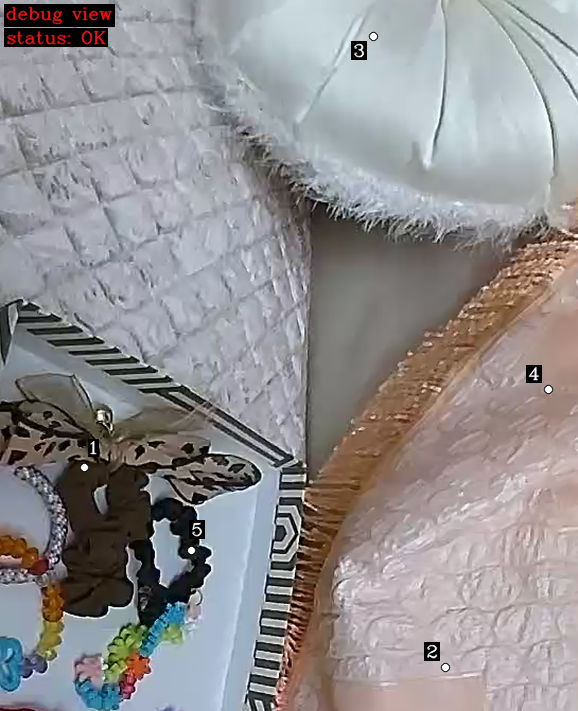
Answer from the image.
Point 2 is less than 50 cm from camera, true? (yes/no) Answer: Yes
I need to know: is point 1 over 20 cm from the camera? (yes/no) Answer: Yes
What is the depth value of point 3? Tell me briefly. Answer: The depth is 43.1 cm.
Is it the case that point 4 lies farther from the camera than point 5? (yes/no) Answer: Yes
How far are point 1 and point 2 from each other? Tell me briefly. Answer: 27.1 cm
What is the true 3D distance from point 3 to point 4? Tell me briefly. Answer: Somewhere around 27.0 cm.
